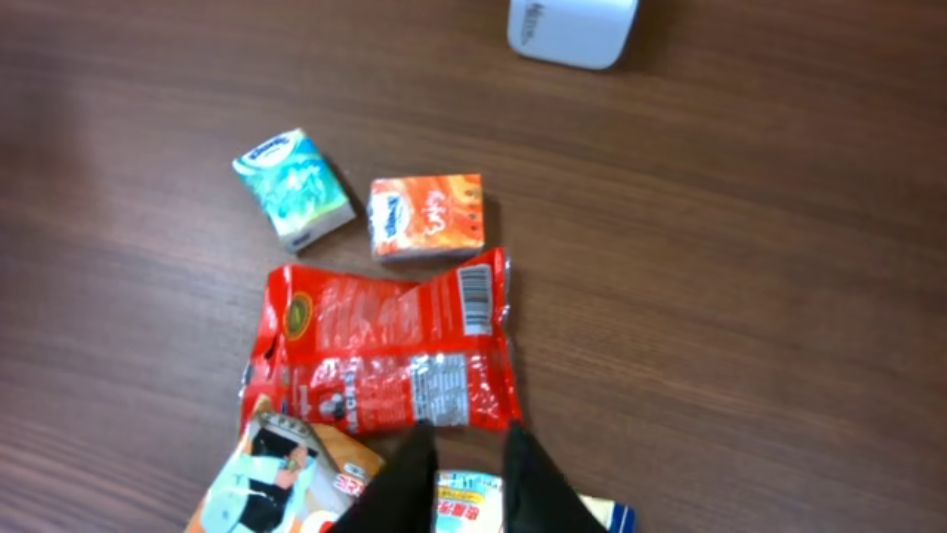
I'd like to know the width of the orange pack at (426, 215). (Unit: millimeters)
Somewhere near 74 mm.

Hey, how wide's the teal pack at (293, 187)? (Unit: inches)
2.0 in

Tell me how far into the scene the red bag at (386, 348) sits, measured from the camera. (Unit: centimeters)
That's 27.7 cm.

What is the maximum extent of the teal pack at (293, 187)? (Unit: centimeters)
Around 7.5 cm long.

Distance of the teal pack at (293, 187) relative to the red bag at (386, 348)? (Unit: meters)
The distance is about 0.127 m.

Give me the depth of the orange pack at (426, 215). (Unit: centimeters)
It's 30.8 cm away.

